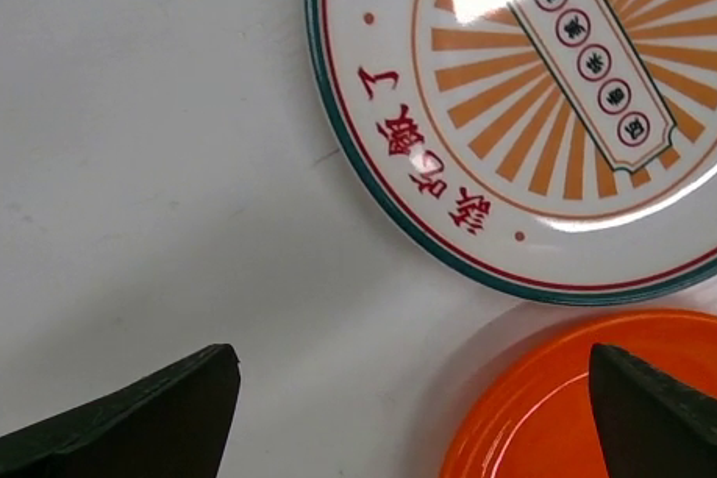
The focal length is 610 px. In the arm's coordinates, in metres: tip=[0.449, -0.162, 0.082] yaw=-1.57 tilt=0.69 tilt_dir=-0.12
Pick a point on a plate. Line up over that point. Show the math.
Plate: at (589, 102)
Where the gripper would land: (397, 302)
Gap right in the image ≈ 0.062 m
Gap up in the image ≈ 0.066 m
Image right, in the arm's axes = (cos(yaw), sin(yaw)) = (cos(-1.57), sin(-1.57)) = (0.001, -1.000)
Image up, in the arm's axes = (-sin(yaw), cos(yaw)) = (1.000, 0.001)
Move = gap right × image right + gap up × image up = 0.062 × (0.001, -1.000) + 0.066 × (1.000, 0.001) = (0.066, -0.062) m
Target = tip + move = (0.449, -0.162) + (0.066, -0.062) = (0.515, -0.224) m
Distance to move = √(0.066² + (-0.062)²) = 0.091 m
Lined up before the move (within 0.02 m)? 0.091 ≥ 0.02, so no
